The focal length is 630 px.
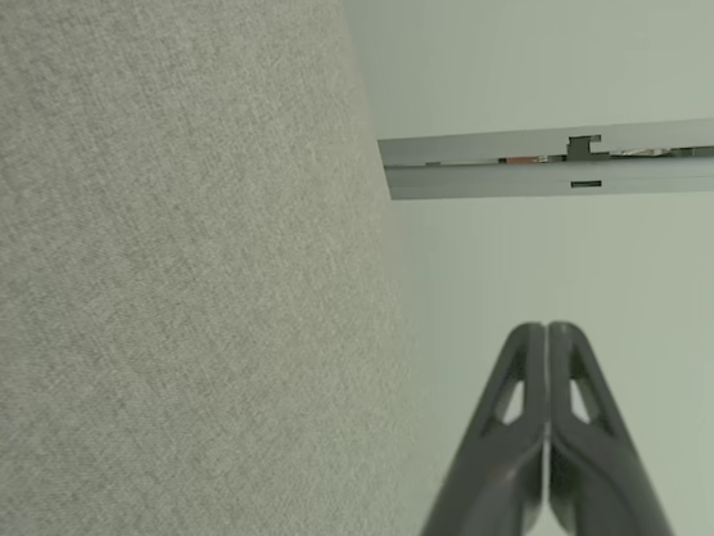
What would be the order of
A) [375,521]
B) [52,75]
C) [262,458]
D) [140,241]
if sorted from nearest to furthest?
[52,75]
[140,241]
[262,458]
[375,521]

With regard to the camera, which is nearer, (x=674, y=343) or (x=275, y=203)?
(x=275, y=203)

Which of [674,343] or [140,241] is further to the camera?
[674,343]

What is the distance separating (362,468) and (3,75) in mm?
236

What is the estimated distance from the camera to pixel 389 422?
0.379 m

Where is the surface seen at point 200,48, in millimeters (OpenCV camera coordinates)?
(-51, -75, 237)

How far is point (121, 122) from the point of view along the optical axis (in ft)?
0.663

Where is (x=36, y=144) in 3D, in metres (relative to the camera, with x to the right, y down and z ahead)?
(-0.076, -0.030, 0.178)

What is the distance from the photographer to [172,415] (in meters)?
0.212

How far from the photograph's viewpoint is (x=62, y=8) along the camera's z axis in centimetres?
18.7

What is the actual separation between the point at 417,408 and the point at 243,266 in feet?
0.723

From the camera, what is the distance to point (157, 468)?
8.09 inches

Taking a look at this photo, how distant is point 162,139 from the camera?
0.217 metres

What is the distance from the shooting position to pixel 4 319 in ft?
0.550

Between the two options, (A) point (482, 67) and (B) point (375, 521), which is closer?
(B) point (375, 521)

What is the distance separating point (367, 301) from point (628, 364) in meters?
0.520

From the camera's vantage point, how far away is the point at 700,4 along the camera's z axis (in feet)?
1.765

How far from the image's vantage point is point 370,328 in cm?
35.7

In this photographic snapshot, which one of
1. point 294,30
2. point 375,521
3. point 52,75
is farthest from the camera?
point 375,521

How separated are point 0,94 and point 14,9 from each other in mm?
22

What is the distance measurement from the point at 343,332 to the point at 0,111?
0.184m

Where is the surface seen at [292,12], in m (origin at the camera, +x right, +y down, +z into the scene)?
(-0.027, -0.114, 0.302)

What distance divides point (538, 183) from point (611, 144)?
3.56 inches
